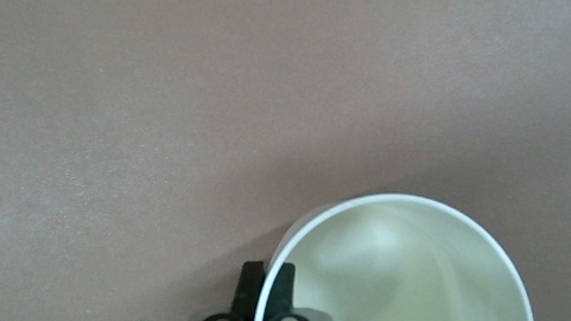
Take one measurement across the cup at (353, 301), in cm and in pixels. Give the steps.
True span ≈ 8.2 cm
Endpoints: (259, 303), (527, 298)
Span in pixels = √((527 - 259)² + (303 - 298)²) = 268 px
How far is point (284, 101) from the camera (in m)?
0.223
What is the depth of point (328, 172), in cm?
22.0
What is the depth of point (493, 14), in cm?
23.6
